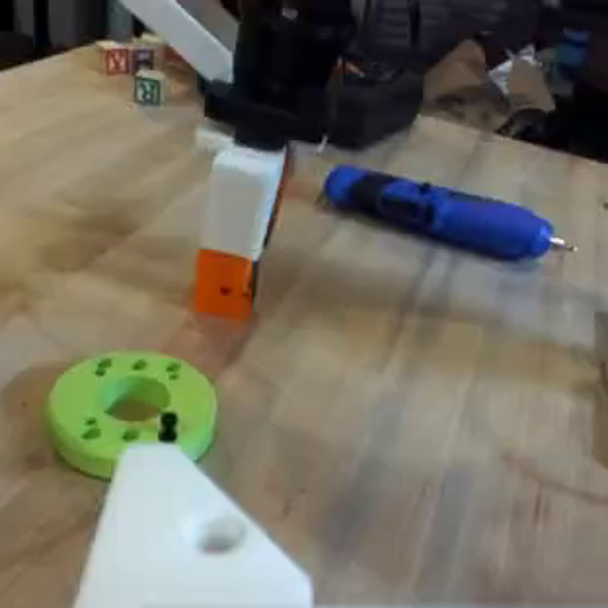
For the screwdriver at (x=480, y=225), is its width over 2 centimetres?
Yes.

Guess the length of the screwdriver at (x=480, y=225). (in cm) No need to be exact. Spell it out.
Twenty-four centimetres.

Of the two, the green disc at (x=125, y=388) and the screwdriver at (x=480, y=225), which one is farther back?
The screwdriver.

